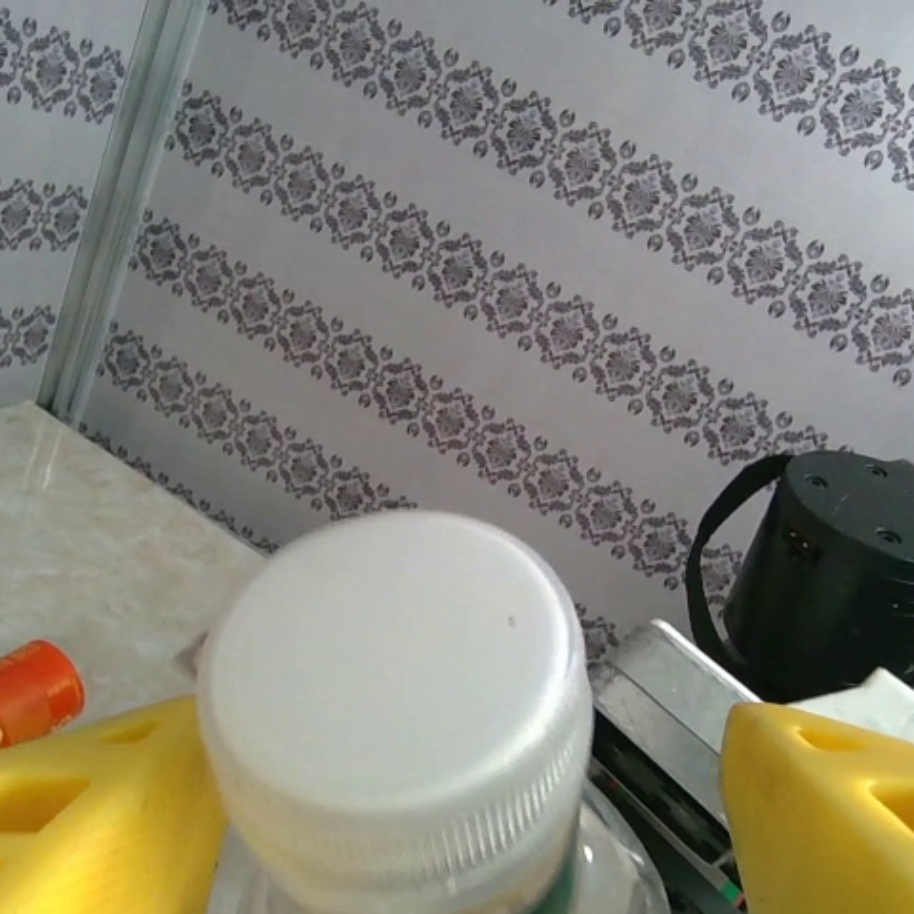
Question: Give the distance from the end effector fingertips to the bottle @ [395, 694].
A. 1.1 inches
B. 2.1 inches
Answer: A

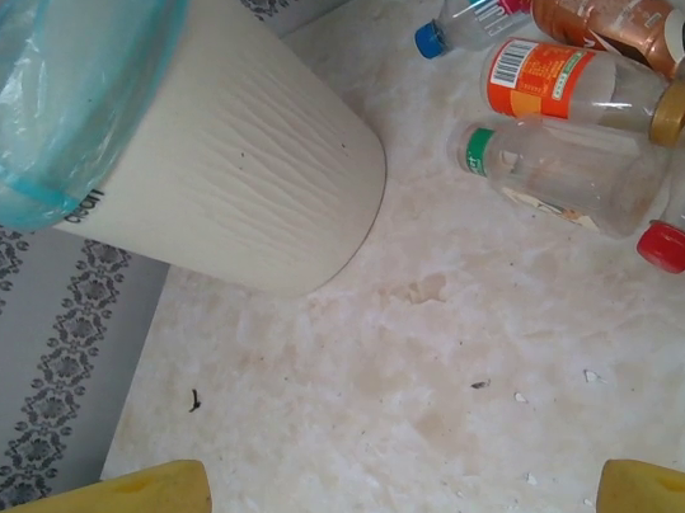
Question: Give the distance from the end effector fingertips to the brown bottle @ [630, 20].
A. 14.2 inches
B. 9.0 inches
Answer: A

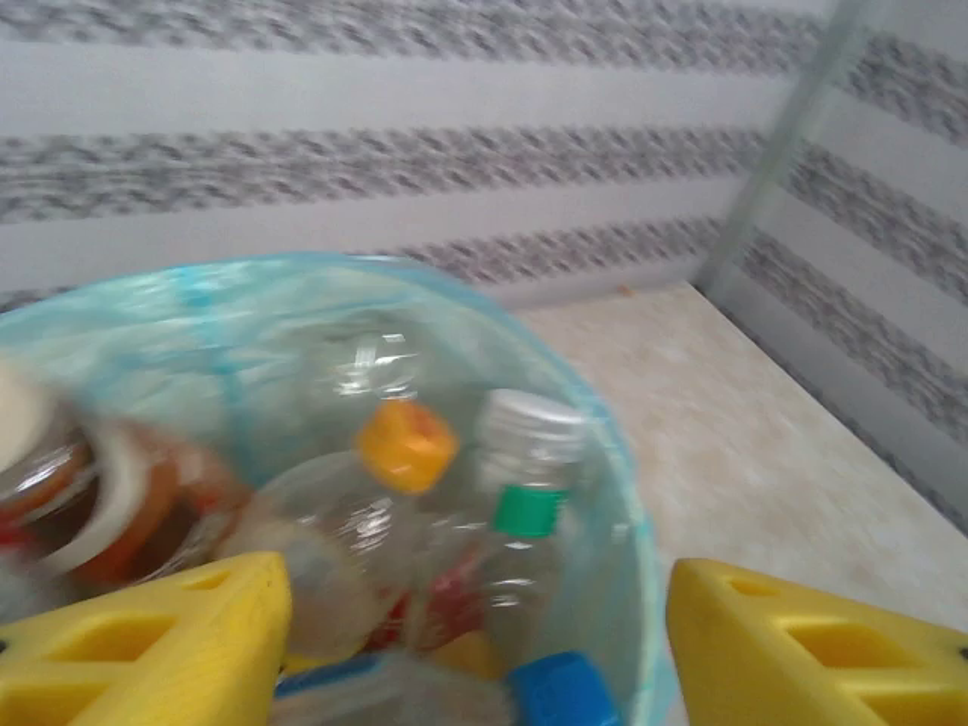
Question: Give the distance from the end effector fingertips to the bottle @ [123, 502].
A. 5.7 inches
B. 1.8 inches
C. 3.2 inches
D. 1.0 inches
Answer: A

